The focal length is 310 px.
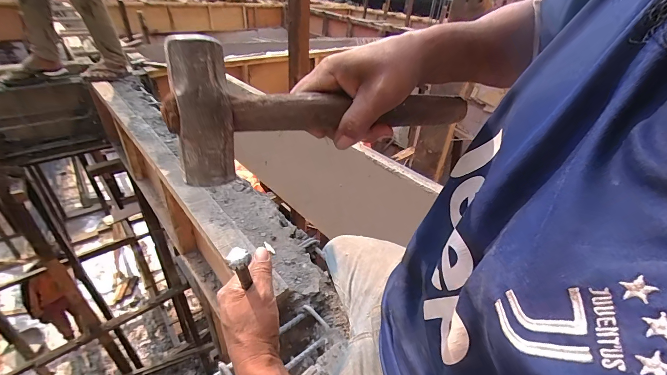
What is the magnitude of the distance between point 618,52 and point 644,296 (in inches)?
4.89

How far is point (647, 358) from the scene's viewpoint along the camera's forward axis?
11.6 cm

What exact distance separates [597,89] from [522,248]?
0.10 m

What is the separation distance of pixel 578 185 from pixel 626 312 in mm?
59

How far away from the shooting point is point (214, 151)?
217 mm

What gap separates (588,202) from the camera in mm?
148

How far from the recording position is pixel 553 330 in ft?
0.49

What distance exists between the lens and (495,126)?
0.890 feet

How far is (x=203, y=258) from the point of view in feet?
3.60

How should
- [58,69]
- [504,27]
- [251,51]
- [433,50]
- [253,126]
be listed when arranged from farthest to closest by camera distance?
[251,51] → [58,69] → [504,27] → [433,50] → [253,126]

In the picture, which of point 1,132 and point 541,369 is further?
point 1,132

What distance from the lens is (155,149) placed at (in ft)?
3.31

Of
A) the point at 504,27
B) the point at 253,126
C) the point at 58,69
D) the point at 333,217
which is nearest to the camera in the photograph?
the point at 253,126

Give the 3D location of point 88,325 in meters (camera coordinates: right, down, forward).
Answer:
(-1.606, 0.907, 2.024)

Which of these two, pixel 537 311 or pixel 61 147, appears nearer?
pixel 537 311

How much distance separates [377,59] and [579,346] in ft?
0.76

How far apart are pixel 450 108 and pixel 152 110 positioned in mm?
1335

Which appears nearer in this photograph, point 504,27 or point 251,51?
point 504,27

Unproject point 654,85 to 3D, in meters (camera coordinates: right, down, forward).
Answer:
(0.146, -0.046, 0.140)

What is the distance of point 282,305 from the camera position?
2.048 ft

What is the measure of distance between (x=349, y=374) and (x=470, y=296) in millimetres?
261

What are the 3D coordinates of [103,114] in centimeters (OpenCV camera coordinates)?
(-122.6, -38.9, 164.6)

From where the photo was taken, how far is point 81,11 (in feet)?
4.53
